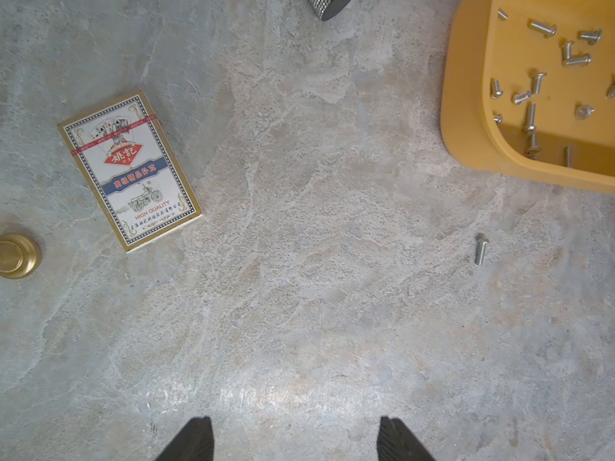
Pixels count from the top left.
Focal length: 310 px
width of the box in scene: 5.6 centimetres.
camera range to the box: 20.1 centimetres.
